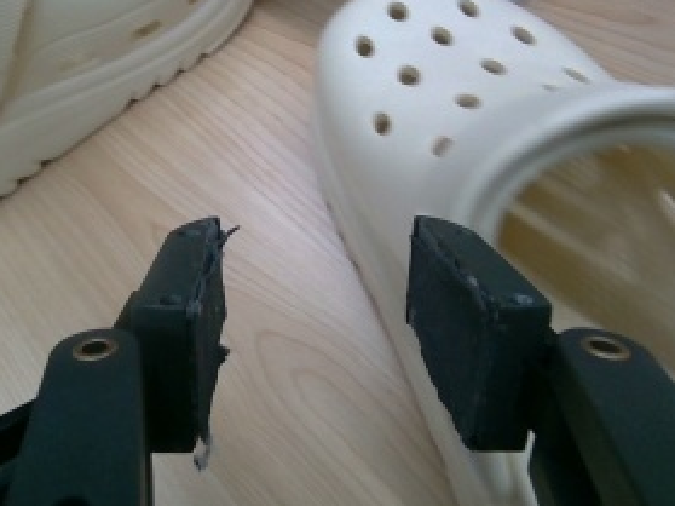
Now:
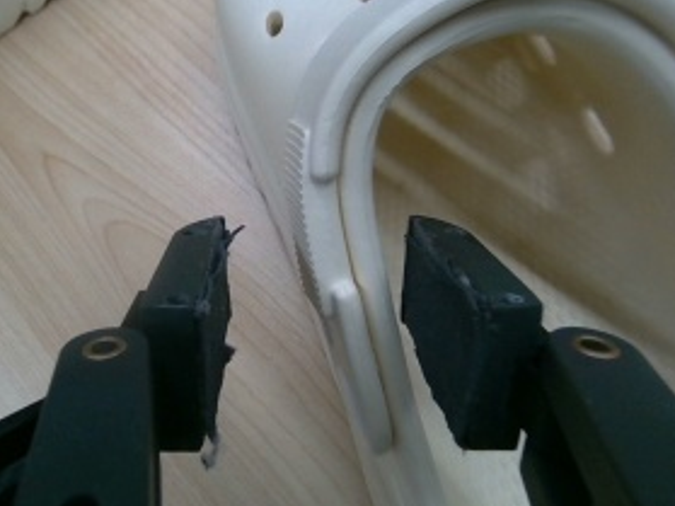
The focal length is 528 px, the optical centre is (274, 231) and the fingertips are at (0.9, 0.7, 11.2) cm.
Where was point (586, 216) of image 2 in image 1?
[667, 289]
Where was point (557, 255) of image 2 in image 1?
[642, 322]
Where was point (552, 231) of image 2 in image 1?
[635, 301]
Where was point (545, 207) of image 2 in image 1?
[627, 279]
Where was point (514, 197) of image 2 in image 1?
[596, 270]
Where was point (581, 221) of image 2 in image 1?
[663, 293]
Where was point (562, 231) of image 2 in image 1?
[645, 302]
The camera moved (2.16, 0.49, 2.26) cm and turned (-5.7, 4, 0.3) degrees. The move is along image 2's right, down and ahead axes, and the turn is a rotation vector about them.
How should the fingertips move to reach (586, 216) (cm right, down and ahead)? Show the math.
In image 1: (667, 289)
Lens distortion: small
With the camera's turn undone = (667, 289) rotated by (5.7, -4, -0.3) degrees = (611, 233)
Parallax in x = 611 - 586 = 25 px
Pixels from centre = 611 - 274 = 337 px
Depth = (focal length * move right - pixels from centre * move ahead) / parallax = (528 * 2.16 - 337 * 2.26) / 25 = (1140.48 - 761.62) / 25 = 378.86 / 25 = 15.2 cm
Right of the camera = (x - centre x) * depth / focal length = (586 - 274) * 15.2 / 528 = 9.0 cm
Down from the camera = (y - centre y) * depth / focal length = (216 - 231) * 15.2 / 528 = -0.4 cm
From the fingertips = (right, down, depth) - fingertips = (9.0, -0.4, 15.2) - (0.9, 0.7, 11.2) = (8.1, -1.1, 4.0) cm
Between the fingers? no
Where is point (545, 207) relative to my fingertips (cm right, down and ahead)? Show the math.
In image 1: (627, 279)
Lens distortion: small, but the point shifts too little to triangulate reliably
Estimated depth: about 16.6 cm
Right of the camera = (x - centre x) * depth / focal length = (545 - 274) * 16.6 / 528 = 8.5 cm
Down from the camera = (y - centre y) * depth / focal length = (207 - 231) * 16.6 / 528 = -0.8 cm
From the fingertips = (right, down, depth) - fingertips = (8.5, -0.8, 16.6) - (0.9, 0.7, 11.2) = (7.6, -1.5, 5.4) cm
Between the fingers? no
